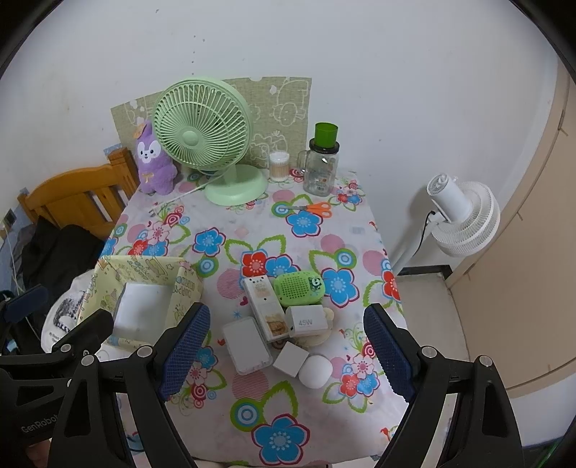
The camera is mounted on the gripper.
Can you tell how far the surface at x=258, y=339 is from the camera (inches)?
12.5 inches
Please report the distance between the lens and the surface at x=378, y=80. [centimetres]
43.2 centimetres
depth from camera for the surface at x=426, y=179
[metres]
0.688 metres
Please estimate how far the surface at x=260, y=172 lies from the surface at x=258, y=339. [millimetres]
457 millimetres
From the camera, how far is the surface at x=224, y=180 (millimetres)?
557 millimetres
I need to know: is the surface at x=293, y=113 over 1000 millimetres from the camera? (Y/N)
N
